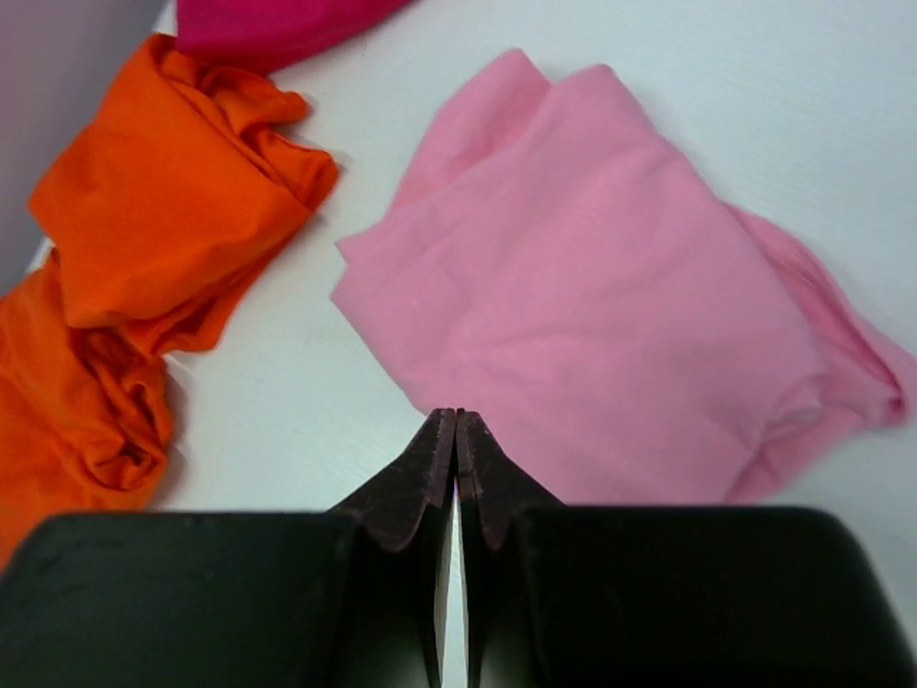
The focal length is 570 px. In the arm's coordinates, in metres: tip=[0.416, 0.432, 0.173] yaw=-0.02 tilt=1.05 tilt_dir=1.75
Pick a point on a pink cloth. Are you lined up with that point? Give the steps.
Pink cloth: at (648, 343)
Spot straight below the gripper: (546, 427)
Gap right in the image ~ 0.049 m
Gap up in the image ~ 0.039 m
Image right, in the arm's axes = (cos(yaw), sin(yaw)) = (cos(-0.02), sin(-0.02)) = (1.000, -0.020)
Image up, in the arm's axes = (-sin(yaw), cos(yaw)) = (0.020, 1.000)
Move = gap right * image right + gap up * image up = 0.049 * (1.000, -0.020) + 0.039 * (0.020, 1.000) = (0.050, 0.038) m
Goal = tip + move = (0.416, 0.432) + (0.050, 0.038) = (0.466, 0.470) m
Distance to move = sqrt(0.050**2 + 0.038**2) = 0.063 m
Lined up (within 0.02 m)? 0.063 >= 0.02, so no
